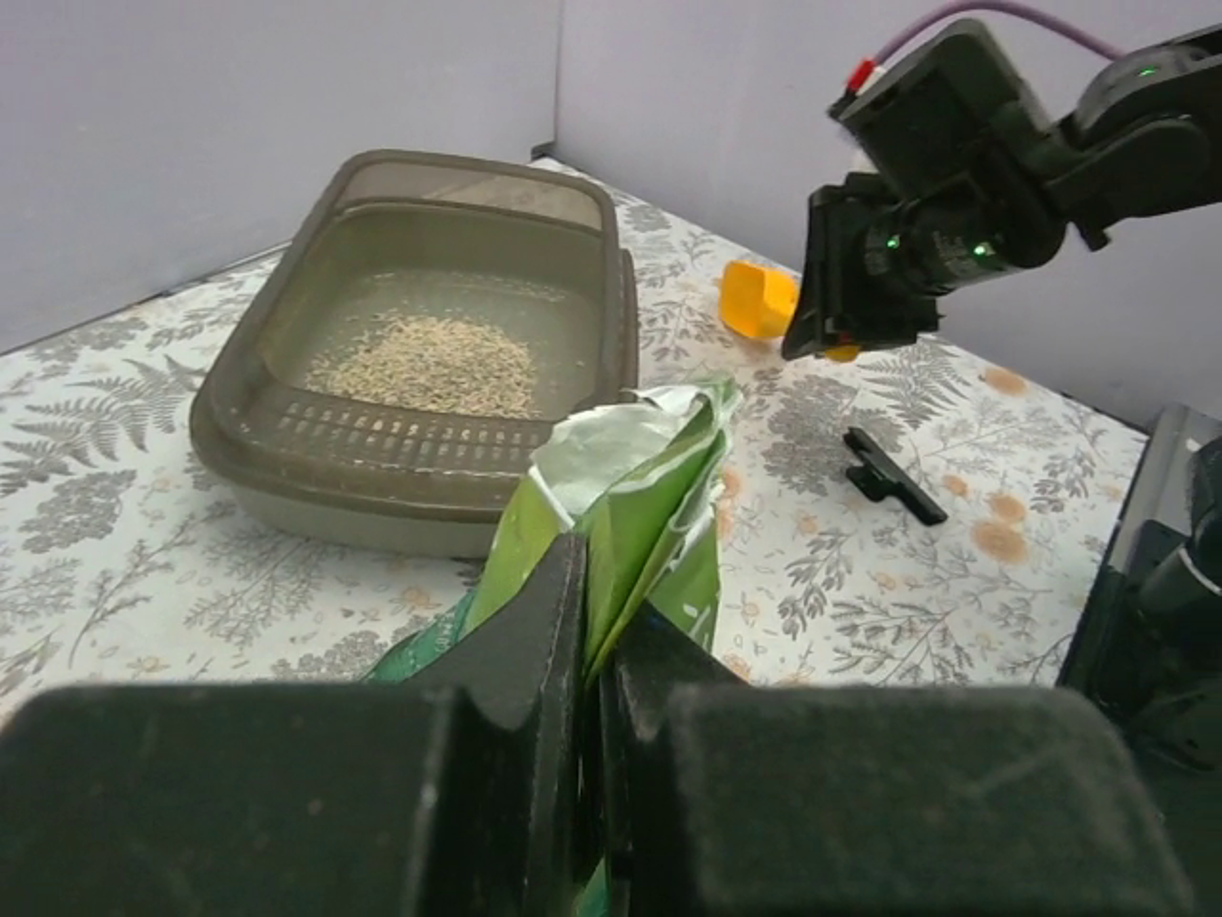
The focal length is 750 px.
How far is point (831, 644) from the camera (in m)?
0.45
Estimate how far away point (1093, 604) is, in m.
0.50
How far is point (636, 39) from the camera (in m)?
0.82
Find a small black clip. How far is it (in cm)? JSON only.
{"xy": [881, 478], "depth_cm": 55.3}
